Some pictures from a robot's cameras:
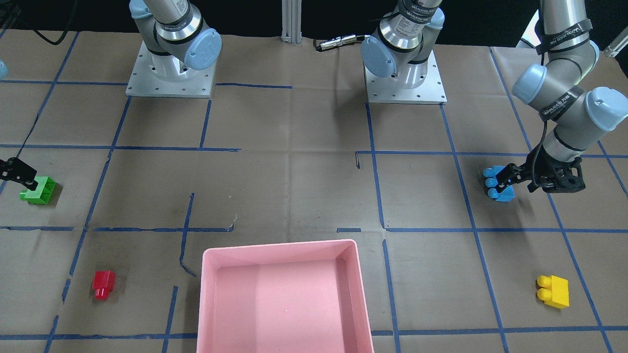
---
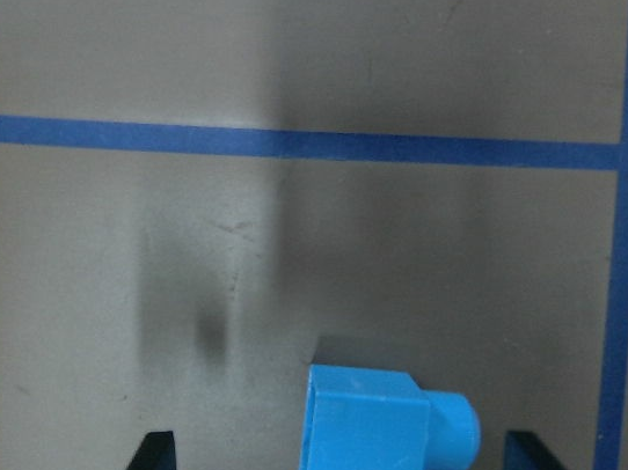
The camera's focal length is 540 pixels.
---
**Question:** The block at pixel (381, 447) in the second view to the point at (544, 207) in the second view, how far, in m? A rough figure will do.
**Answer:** Around 0.10 m, point to point.

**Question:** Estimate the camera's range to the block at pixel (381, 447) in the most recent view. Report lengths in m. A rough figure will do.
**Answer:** Looks like 0.17 m.

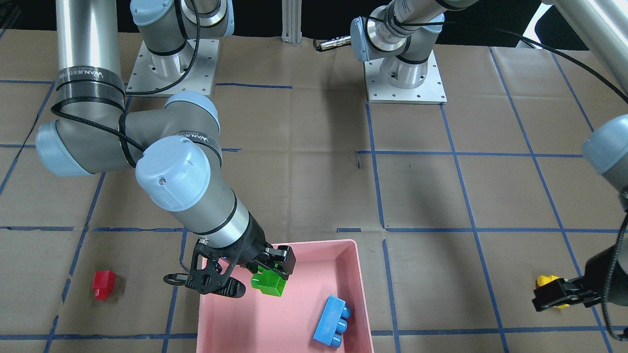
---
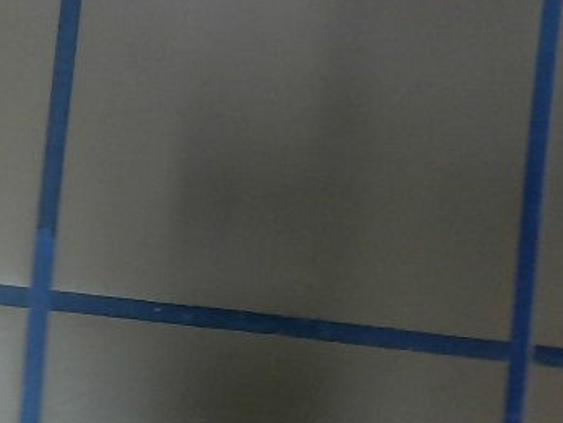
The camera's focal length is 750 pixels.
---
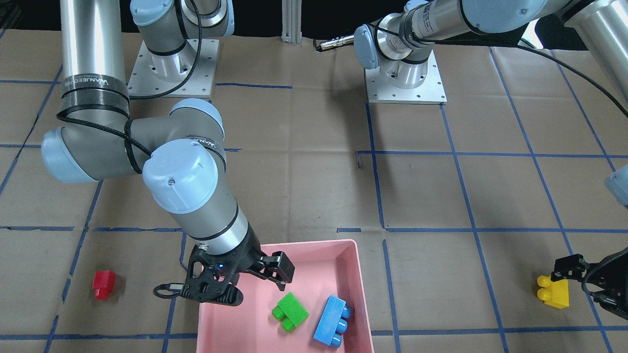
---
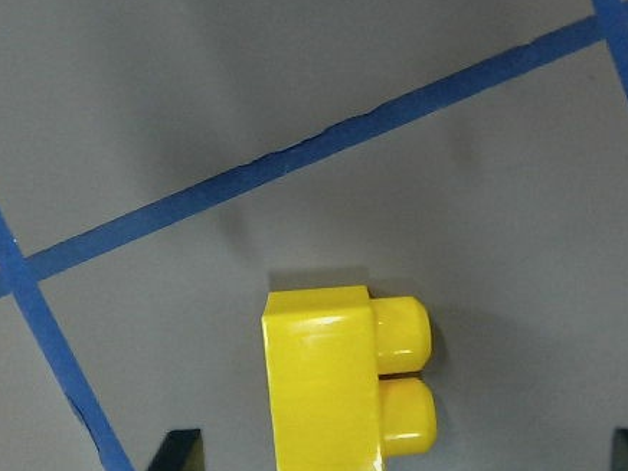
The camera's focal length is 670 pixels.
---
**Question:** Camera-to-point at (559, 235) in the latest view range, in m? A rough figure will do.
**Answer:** It's about 0.24 m away.

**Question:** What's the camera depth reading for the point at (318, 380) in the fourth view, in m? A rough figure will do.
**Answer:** 0.38 m or so.

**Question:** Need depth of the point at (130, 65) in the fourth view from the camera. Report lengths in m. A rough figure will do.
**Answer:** Its depth is about 0.37 m.

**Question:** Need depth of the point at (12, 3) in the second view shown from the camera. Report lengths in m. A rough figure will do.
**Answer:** Maybe 0.19 m.

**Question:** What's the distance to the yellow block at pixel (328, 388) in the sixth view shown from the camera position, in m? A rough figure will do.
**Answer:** I'd say 0.23 m.

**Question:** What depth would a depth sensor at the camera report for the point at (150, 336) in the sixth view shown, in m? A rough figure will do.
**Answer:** About 0.26 m.

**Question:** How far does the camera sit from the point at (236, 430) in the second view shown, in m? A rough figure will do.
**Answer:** It's about 0.20 m away.

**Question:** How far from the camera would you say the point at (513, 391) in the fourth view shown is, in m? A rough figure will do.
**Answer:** 0.40 m from the camera.

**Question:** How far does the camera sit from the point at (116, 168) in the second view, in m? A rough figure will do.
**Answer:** I'd estimate 0.19 m.

